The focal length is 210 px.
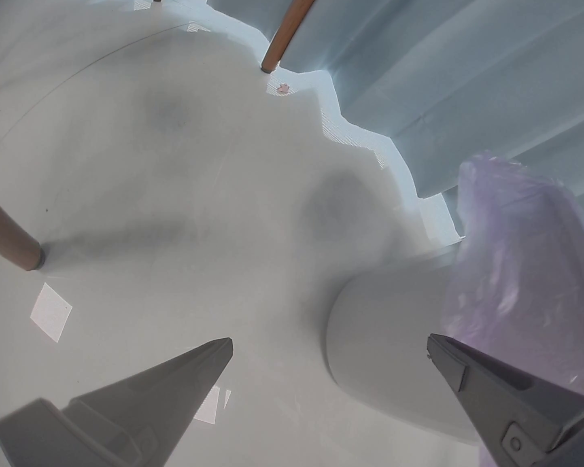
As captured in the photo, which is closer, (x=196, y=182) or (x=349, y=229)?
(x=196, y=182)

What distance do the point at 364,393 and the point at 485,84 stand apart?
50.4 centimetres

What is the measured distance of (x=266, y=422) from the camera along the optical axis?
0.543ft

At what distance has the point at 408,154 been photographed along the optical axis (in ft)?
1.285

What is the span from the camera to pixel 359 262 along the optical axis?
0.956 feet

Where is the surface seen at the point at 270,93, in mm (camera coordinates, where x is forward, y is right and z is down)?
(318, -42, -236)

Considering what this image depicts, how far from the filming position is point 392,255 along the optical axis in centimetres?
33.1

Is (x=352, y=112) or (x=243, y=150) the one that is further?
(x=352, y=112)

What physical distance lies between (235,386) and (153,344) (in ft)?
0.273

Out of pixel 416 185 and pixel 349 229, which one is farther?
pixel 416 185

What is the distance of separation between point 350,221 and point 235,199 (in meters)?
0.169

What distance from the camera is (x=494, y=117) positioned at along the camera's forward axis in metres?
0.226

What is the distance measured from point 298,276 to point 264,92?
297mm

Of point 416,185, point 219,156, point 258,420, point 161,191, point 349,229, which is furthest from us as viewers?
point 416,185

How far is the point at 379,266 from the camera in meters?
0.308

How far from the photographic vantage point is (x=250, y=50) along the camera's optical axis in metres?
0.333

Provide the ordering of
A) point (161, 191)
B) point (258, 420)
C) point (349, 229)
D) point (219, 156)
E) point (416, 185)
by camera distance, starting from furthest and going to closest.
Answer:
1. point (416, 185)
2. point (349, 229)
3. point (219, 156)
4. point (161, 191)
5. point (258, 420)

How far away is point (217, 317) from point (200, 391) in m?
0.126

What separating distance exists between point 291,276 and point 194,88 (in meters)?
0.292

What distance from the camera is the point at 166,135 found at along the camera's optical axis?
22.1 centimetres

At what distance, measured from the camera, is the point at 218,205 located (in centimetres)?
22.7

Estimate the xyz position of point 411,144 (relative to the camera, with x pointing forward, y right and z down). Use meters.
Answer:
(0.380, 0.248, -0.193)

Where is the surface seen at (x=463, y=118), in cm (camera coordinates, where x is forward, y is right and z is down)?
(27.5, 30.4, -21.7)
